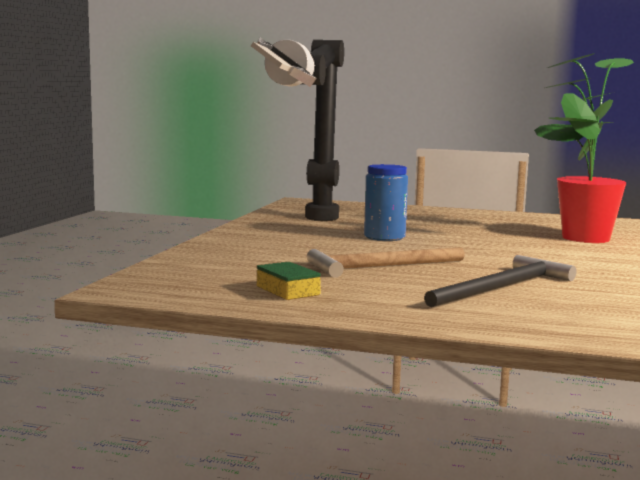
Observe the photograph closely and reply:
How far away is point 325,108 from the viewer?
75.02 inches

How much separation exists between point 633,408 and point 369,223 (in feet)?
5.50

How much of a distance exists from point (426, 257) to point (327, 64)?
21.18 inches

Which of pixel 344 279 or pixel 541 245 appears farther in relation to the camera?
pixel 541 245

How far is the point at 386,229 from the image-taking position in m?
1.71

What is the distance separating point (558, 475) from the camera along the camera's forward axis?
2.41 meters

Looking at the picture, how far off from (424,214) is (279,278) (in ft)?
2.82

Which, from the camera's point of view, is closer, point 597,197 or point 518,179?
point 597,197

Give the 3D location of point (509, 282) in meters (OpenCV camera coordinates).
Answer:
(0.309, 0.069, 1.358)

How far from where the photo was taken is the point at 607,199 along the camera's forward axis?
1713 millimetres

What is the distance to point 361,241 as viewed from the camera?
1710 mm

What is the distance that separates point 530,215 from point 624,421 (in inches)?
43.61

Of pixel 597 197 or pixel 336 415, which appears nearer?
pixel 597 197

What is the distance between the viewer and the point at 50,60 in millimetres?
5971

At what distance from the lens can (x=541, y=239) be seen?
5.819ft

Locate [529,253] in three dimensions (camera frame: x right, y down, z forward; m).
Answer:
(0.410, 0.026, 1.630)

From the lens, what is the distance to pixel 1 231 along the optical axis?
5568 millimetres
